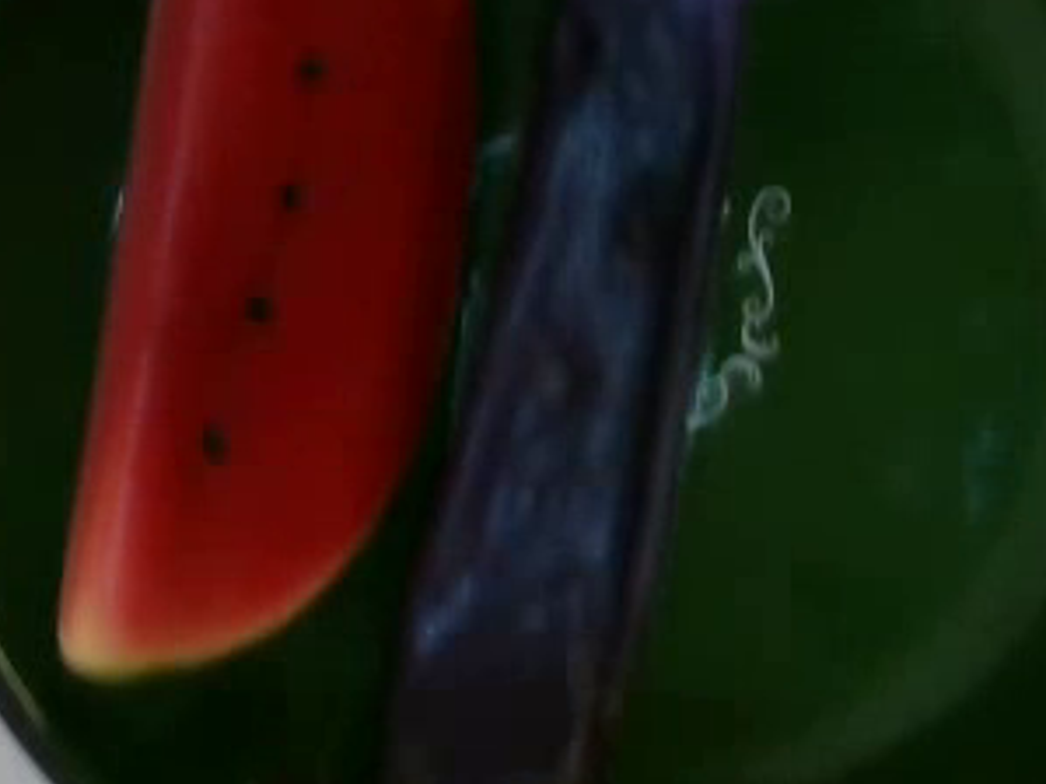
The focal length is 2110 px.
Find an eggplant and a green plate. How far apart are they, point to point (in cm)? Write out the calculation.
Eggplant: at (543, 554), depth ≈ 31.8 cm
Green plate: at (1033, 218), depth ≈ 33.8 cm
Difference across the image ≈ 9.5 cm
Depth difference = 33.8 − 31.8 = 2.0 cm
Total distance = √(difference across the image² + depth difference²) = √(9.5² + 2.0²) = 9.7 cm
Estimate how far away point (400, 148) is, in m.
0.317
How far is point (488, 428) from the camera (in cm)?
32.2
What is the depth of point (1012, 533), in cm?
33.5
